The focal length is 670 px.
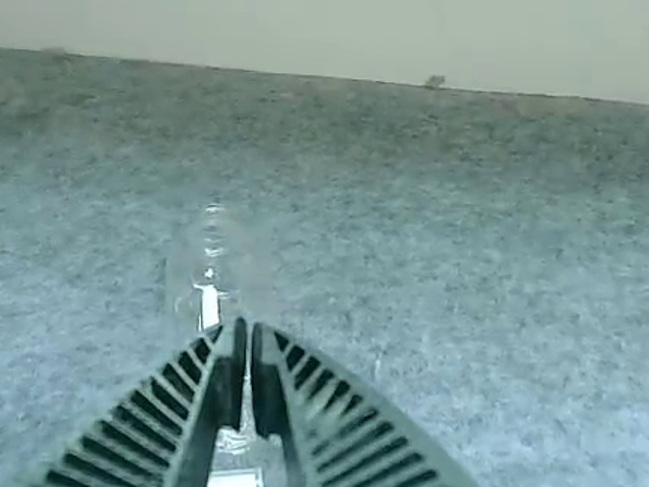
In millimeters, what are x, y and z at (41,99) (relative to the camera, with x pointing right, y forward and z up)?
(-176, 411, 90)

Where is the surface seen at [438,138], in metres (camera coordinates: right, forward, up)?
(0.064, 0.381, 0.059)

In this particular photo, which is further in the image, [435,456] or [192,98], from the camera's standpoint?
[192,98]

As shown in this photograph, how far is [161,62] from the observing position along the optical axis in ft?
1.486

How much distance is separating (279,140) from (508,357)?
0.182 meters

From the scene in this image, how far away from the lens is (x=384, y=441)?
9.7cm

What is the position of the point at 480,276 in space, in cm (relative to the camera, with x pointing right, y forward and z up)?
(6.8, 29.8, -1.4)

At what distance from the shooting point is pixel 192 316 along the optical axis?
0.912 ft

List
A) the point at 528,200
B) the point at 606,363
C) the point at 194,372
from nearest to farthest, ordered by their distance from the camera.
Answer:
1. the point at 194,372
2. the point at 606,363
3. the point at 528,200

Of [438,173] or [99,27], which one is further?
[99,27]

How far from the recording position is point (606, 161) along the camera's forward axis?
14.28 inches

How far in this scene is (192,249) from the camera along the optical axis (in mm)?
309

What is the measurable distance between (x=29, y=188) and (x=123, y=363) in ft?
0.441

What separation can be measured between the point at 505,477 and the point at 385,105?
24.2 centimetres

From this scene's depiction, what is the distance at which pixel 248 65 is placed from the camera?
446 mm

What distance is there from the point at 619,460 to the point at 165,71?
347mm

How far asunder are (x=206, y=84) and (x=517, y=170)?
202 millimetres

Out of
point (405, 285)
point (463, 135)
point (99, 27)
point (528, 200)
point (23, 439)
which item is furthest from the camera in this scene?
point (99, 27)

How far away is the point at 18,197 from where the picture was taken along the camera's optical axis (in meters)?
0.336

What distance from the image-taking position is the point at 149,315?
0.278 metres

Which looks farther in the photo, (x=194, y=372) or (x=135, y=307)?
(x=135, y=307)

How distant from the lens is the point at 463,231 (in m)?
0.321

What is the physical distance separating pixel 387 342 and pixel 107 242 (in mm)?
138
